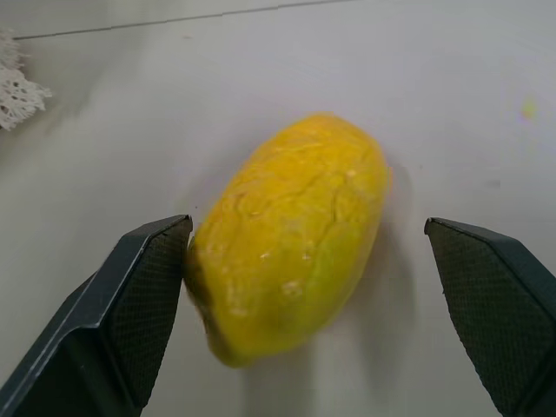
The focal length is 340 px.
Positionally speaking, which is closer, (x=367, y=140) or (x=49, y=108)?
(x=367, y=140)

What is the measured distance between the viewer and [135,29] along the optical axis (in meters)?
0.205

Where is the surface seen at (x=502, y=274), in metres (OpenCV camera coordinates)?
(0.045, 0.013, 0.067)

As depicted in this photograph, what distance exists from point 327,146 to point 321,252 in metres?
0.033

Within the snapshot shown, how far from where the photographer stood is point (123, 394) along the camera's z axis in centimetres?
6.3

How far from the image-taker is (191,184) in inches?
5.56

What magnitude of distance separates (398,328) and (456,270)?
0.031m

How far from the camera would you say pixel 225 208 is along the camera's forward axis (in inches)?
3.41

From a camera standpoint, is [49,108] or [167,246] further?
[49,108]

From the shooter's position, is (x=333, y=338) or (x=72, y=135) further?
(x=72, y=135)

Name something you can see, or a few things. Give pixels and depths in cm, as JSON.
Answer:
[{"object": "lemon", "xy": [292, 235], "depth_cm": 7.7}]

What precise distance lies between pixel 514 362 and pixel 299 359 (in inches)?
2.31

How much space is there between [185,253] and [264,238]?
0.083 ft

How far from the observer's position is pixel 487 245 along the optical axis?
2.85 inches

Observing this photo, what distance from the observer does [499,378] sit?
6.8 centimetres

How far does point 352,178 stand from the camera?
90 mm

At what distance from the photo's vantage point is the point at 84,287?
62 mm

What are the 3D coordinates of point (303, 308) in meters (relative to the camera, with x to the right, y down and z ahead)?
(0.007, 0.022, 0.076)
